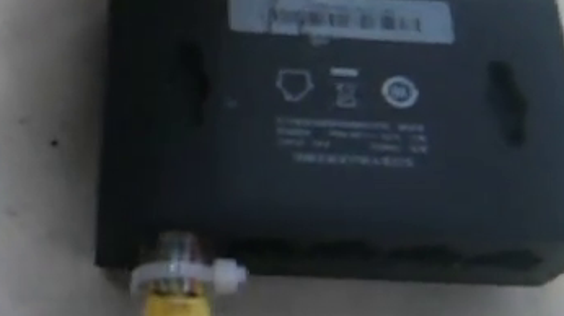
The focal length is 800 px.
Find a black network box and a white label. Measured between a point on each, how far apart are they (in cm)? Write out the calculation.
Black network box: at (334, 124), depth ≈ 12.6 cm
White label: at (370, 18), depth ≈ 13.6 cm
Offset in the image plane ≈ 2.0 cm
Depth offset = 13.6 - 12.6 = 1.0 cm
Distance = √(offset in the image plane² + depth offset²) = √(2.0² + 1.0²) = 2.2 cm
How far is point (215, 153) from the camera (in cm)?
12.0
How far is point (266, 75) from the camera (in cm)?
12.7
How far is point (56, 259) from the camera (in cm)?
14.3
